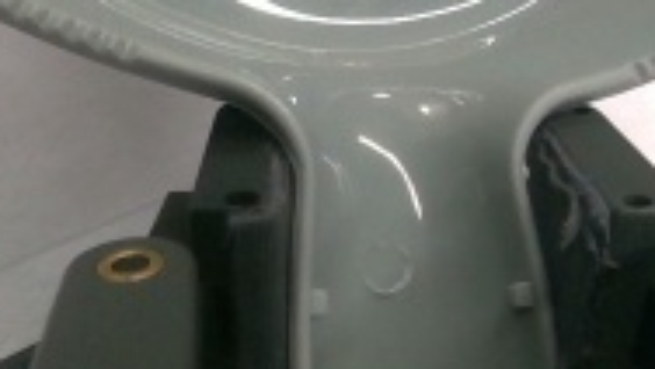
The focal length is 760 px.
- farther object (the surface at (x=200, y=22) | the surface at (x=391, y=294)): surface at (x=200, y=22)
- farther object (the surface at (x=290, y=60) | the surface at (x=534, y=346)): surface at (x=290, y=60)
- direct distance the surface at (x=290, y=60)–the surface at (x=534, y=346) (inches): 2
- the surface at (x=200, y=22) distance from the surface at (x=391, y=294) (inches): 2
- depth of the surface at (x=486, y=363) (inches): 3
